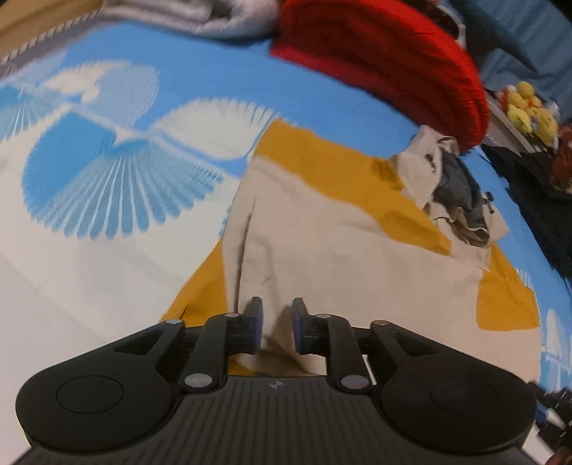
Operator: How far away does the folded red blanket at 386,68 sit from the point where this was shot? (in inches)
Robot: 18.2
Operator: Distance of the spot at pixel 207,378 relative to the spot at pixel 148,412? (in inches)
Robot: 0.8
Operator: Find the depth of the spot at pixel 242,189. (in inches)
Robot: 10.3
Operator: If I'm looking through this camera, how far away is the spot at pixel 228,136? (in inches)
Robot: 12.8
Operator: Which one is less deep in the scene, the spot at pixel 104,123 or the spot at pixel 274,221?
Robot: spot at pixel 274,221
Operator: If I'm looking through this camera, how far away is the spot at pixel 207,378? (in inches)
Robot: 2.4
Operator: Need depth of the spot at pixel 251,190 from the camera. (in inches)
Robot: 10.2
